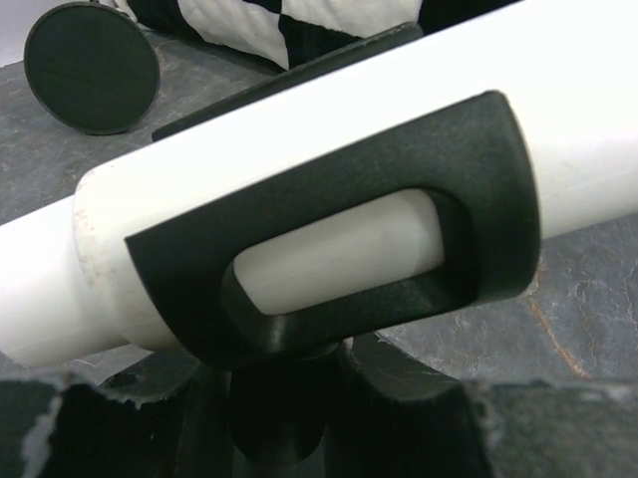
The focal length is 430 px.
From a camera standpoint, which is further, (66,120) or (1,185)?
(66,120)

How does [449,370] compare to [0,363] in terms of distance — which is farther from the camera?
[449,370]

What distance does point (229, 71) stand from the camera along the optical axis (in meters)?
0.543

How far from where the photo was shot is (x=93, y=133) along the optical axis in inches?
15.46

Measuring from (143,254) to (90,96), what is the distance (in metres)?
0.400

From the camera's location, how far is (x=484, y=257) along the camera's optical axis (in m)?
0.051

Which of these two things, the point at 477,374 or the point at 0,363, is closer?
the point at 0,363

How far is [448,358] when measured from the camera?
0.290 m

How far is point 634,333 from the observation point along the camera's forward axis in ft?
1.109

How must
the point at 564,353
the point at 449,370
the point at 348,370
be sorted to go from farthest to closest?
1. the point at 564,353
2. the point at 449,370
3. the point at 348,370

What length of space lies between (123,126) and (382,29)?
0.881ft

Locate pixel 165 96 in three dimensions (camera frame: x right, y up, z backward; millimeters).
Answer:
(-173, 161, -472)

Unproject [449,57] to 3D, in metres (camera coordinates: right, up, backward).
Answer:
(0.015, 0.021, -0.051)

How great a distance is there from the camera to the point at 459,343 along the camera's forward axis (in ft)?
0.989

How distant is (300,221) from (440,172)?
0.016 m

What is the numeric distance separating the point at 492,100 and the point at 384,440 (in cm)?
4.1

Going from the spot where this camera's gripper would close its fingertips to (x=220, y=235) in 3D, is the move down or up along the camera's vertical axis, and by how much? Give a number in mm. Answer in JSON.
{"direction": "up", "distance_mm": 19}

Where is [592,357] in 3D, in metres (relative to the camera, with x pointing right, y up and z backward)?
(0.190, -0.082, -0.314)

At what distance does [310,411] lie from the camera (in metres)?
0.090

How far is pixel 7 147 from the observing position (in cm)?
36.2

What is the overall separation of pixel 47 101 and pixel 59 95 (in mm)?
12

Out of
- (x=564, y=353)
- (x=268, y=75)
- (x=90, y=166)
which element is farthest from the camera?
(x=268, y=75)

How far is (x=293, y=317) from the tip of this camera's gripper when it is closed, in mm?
91

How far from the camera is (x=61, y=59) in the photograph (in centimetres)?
35.2

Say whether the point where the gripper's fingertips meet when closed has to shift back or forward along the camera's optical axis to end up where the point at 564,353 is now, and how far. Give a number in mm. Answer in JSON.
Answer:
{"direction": "forward", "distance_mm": 163}

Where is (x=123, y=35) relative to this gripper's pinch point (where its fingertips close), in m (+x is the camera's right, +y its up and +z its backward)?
(-0.158, 0.198, -0.215)

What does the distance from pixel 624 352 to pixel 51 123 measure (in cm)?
52.1
